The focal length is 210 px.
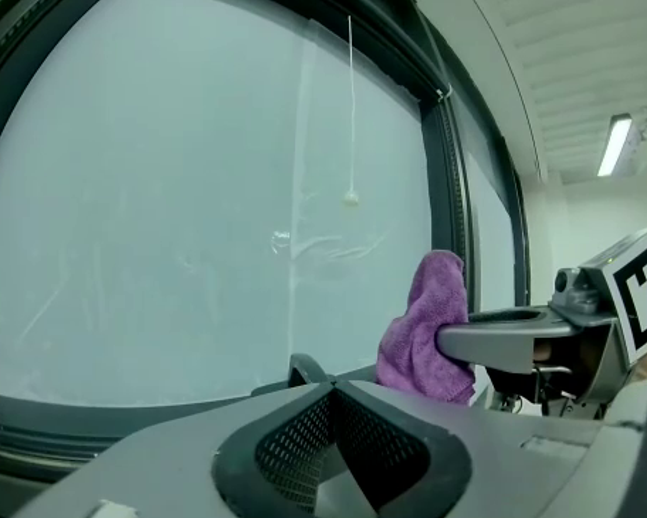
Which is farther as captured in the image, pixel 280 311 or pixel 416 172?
pixel 416 172

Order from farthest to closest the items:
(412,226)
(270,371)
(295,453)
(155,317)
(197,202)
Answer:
(412,226)
(270,371)
(197,202)
(155,317)
(295,453)

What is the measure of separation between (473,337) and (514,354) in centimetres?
3.2

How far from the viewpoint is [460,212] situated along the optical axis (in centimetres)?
47.1

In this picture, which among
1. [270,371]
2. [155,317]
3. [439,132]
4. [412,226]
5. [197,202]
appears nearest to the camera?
[155,317]

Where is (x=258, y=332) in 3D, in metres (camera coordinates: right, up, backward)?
(-0.078, -0.089, -0.244)

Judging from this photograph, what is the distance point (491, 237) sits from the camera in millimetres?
922

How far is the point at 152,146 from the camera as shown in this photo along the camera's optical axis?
18.5cm

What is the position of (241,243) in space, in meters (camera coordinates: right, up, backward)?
(-0.096, 0.019, -0.241)

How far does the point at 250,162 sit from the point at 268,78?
0.162 m

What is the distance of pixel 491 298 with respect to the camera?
850mm

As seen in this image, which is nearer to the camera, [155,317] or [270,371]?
[155,317]

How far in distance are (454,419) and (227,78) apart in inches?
15.95

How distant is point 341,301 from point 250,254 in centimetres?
15.4

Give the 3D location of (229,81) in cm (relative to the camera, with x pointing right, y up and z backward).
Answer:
(-13.2, 25.2, -23.9)

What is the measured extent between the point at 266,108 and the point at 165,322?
0.308m

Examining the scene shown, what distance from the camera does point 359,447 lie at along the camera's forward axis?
75 mm

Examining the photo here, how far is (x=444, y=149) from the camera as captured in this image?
504 mm

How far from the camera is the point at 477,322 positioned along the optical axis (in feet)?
0.474

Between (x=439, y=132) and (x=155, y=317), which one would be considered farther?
(x=439, y=132)

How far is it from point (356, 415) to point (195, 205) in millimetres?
242

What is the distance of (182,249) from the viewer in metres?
0.202

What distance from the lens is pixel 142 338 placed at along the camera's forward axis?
6.66 inches
